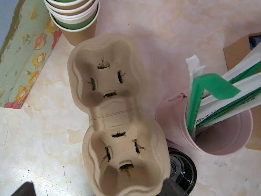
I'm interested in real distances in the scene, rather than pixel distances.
Can you measure the spot at x=73, y=169 to the spot at x=126, y=19?
0.334 m
The spot at x=41, y=18 — depth?
0.241 m
Tell me if the spot at x=11, y=76 is farther away than the spot at x=170, y=6. True or false?
false
What's the camera's distance to the spot at x=162, y=112?
0.311 m
does the camera sit more than 0.41 m from the spot at x=73, y=169
True or false?
false
Quick one: depth of the spot at x=126, y=19?
0.370 m
What's the distance from my viewpoint to the spot at x=258, y=7?
0.435 m
